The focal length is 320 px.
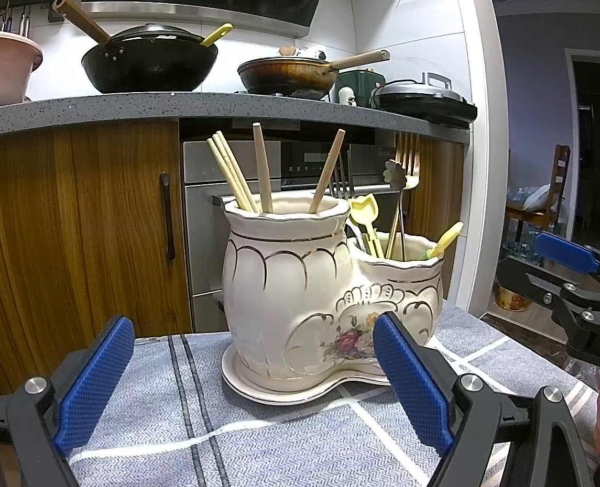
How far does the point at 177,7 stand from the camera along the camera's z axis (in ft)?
2.707

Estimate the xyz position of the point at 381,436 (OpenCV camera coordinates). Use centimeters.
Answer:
(6.5, 14.0, 20.1)

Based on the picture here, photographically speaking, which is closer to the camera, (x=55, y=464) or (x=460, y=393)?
(x=55, y=464)

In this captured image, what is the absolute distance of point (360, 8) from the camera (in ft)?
4.156

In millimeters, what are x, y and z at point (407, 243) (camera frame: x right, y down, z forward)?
(95, 0, 274)

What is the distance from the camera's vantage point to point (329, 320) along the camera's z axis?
203 millimetres

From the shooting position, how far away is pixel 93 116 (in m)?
0.381

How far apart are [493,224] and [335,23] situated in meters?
1.139

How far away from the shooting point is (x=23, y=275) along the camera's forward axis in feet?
1.259

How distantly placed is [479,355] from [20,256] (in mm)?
650

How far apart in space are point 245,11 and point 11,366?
4.249 feet

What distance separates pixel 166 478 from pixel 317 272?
0.165 m

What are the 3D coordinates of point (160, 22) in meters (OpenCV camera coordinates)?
(-0.459, -0.779, 0.859)

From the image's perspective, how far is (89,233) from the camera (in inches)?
17.44

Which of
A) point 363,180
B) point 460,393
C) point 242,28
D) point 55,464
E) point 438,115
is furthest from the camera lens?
point 242,28

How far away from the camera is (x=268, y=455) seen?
0.184 metres

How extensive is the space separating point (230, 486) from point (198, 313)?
1.559 ft

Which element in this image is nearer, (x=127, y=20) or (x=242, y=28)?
(x=127, y=20)

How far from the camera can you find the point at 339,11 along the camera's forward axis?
1273 mm

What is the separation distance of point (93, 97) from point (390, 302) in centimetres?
47.5

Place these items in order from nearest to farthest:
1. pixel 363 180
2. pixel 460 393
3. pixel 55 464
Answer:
pixel 55 464 < pixel 460 393 < pixel 363 180

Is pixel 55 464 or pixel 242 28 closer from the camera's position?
pixel 55 464

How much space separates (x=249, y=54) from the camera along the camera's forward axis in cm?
108.6
